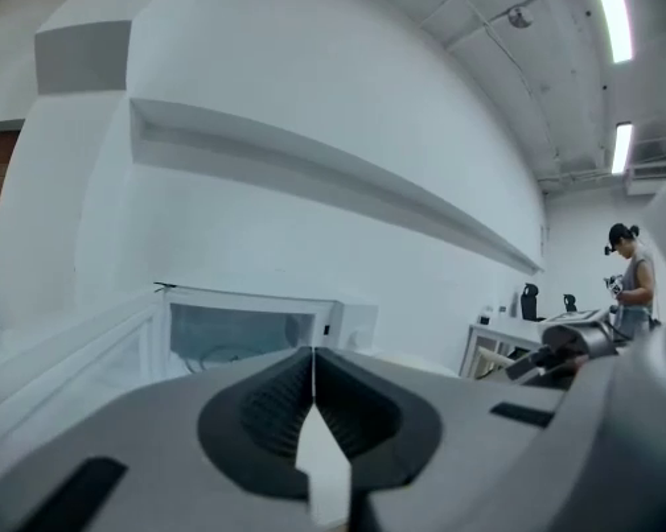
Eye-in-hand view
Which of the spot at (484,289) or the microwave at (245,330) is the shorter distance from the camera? The microwave at (245,330), it seems.
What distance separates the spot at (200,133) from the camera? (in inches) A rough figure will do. Maybe 20 inches.
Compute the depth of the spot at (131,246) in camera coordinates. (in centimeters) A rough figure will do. It's 45 centimeters away.
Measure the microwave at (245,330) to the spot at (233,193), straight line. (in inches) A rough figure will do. Roughly 18 inches.
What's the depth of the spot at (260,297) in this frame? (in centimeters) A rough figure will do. The depth is 35 centimeters.
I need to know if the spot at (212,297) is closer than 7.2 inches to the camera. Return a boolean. false
